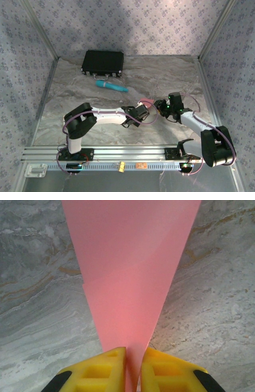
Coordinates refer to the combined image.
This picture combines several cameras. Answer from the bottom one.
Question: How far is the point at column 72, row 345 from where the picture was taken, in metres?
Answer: Around 0.106 m.

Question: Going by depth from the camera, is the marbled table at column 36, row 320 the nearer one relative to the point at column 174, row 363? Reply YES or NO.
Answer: NO.

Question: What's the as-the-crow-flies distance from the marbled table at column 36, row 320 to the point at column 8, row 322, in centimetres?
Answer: Around 2.1 cm.

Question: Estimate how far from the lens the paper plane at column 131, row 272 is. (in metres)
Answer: Around 0.102 m.

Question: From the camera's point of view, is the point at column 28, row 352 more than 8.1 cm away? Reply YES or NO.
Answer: YES.

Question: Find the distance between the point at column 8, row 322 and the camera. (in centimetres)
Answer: Around 11.1 cm.

